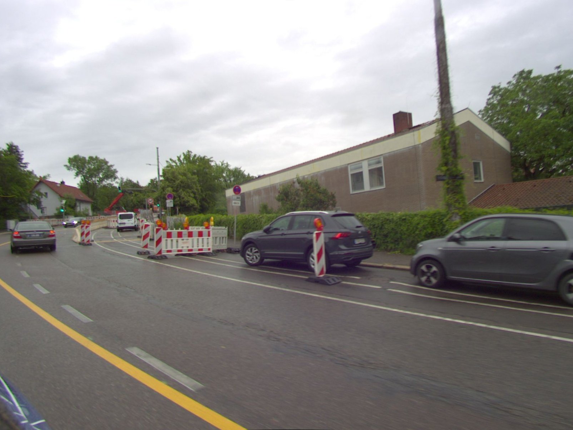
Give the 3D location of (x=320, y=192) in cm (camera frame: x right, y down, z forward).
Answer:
(169, -106, 1748)

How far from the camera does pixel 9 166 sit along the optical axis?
46460mm

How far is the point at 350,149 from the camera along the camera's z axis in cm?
2893

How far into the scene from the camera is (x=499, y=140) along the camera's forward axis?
26.1m

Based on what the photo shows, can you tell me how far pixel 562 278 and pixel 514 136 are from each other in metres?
24.8

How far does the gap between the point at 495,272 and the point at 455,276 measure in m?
0.75

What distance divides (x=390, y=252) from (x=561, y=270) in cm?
652

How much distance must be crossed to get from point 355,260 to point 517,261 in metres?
3.95

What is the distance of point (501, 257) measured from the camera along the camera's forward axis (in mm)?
6522

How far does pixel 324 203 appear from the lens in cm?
1732

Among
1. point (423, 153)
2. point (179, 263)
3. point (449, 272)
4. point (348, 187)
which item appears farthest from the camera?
point (348, 187)

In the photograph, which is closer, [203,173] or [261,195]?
[261,195]

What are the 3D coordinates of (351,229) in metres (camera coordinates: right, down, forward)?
(1.69, 0.36, 9.34)

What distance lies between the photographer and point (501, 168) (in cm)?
2614

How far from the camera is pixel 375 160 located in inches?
937

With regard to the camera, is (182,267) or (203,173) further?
(203,173)

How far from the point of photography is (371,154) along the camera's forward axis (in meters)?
23.8

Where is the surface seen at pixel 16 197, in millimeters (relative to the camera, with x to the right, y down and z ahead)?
(-33831, -2107, 45337)

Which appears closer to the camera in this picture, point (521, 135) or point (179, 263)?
point (179, 263)

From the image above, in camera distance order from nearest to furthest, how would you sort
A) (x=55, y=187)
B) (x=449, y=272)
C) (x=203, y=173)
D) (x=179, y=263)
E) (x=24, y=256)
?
(x=449, y=272) → (x=179, y=263) → (x=24, y=256) → (x=203, y=173) → (x=55, y=187)

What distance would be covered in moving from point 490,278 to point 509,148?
81.6 ft

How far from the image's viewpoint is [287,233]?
10.2 m

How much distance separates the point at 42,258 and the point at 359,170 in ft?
61.6
